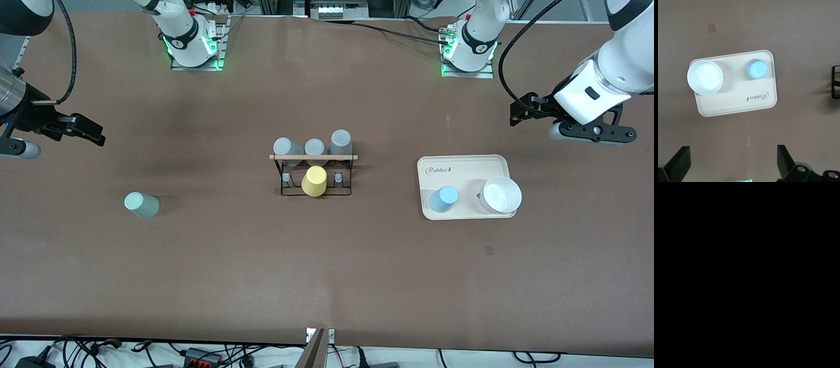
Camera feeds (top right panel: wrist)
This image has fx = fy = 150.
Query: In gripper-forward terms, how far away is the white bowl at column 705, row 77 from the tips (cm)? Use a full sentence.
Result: Counting only the direction the gripper points, the white bowl at column 705, row 77 is ahead of the jaw tips by 37.5 cm.
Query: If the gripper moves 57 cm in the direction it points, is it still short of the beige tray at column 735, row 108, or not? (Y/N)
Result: N
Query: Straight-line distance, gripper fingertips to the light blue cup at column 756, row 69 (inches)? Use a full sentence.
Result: The Euclidean distance from the gripper fingertips to the light blue cup at column 756, row 69 is 12.8 in.
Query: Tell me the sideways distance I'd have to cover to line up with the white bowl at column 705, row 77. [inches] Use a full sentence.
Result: To line the gripper up with the white bowl at column 705, row 77, it needs to move 5.1 in left.
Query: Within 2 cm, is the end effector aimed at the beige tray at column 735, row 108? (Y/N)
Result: N
